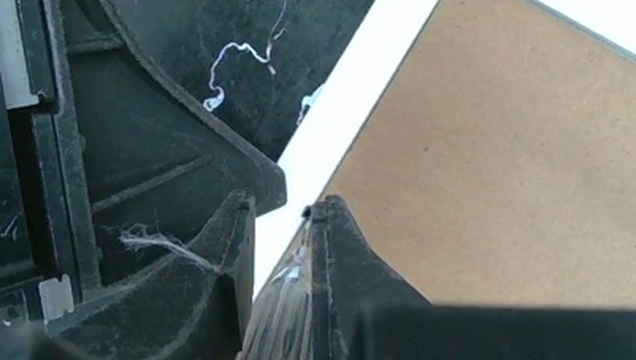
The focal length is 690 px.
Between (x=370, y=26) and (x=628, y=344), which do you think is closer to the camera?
(x=628, y=344)

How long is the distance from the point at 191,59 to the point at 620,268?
0.554 feet

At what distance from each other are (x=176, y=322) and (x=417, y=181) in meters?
0.159

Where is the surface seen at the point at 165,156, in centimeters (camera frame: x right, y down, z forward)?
(-4.2, -0.7, 19.0)

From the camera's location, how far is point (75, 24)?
162 mm

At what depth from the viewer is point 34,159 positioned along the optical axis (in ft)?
0.507

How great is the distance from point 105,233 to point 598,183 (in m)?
0.150

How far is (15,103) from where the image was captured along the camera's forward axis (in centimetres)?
14.8

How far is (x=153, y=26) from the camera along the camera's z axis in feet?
0.873

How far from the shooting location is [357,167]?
23.3 cm

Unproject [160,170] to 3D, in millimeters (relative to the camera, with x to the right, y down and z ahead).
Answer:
(-43, -3, 190)

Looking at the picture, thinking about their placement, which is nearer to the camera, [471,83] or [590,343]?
[590,343]

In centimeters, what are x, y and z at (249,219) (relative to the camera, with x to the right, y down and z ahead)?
(-1.3, 0.7, 12.7)

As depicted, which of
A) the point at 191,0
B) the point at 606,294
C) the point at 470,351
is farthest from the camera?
the point at 191,0

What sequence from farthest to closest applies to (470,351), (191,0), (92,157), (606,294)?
(191,0) > (606,294) > (92,157) > (470,351)

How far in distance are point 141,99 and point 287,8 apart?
0.094 metres

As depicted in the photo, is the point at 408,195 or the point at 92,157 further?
the point at 408,195

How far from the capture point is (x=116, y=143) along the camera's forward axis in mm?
178

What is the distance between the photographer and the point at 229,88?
0.261 meters

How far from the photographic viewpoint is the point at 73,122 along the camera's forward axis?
0.155 metres

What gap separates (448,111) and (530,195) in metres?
0.038

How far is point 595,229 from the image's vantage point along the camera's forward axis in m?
0.220

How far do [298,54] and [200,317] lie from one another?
7.31 inches
